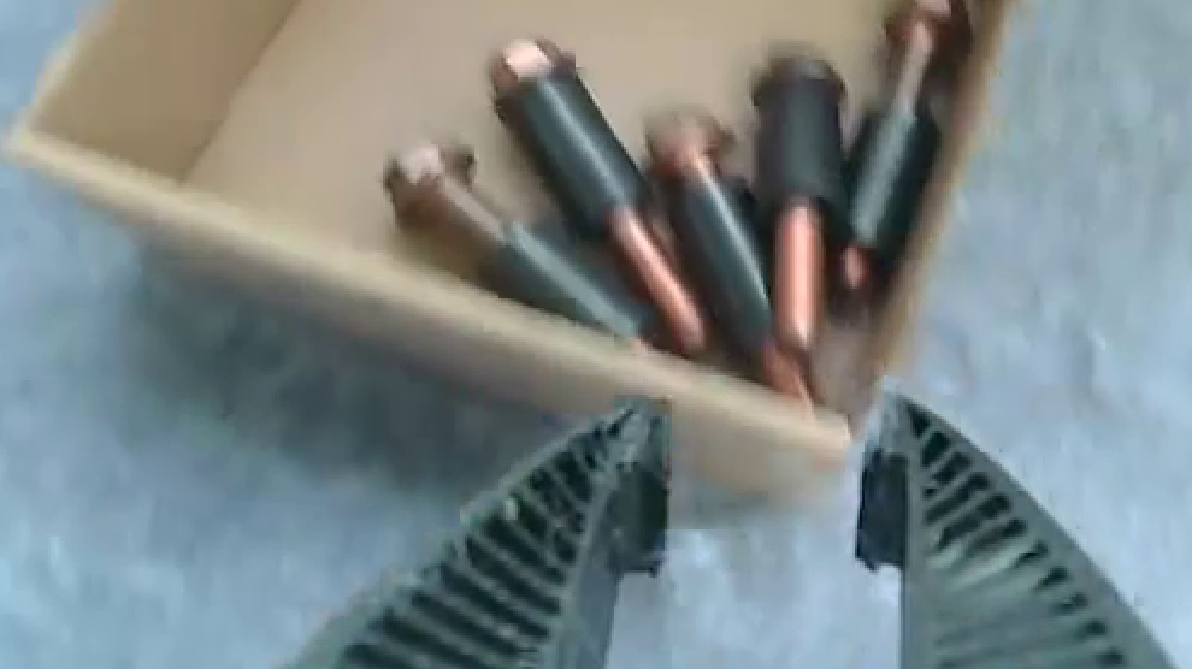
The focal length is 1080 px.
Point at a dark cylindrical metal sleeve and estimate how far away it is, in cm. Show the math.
Location: (550, 111)
Edge pixels: (527, 79), (615, 211)
Size in pixels = √((615 - 527)² + (211 - 79)²) = 159 px
Actual size ≈ 3.4 cm
Distance from the camera = focal length · actual size / size in pixels = 1080 · 3.4 / 159 = 23.1 cm
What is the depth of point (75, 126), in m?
0.19
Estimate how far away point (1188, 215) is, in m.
0.24
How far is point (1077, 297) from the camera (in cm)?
23.6
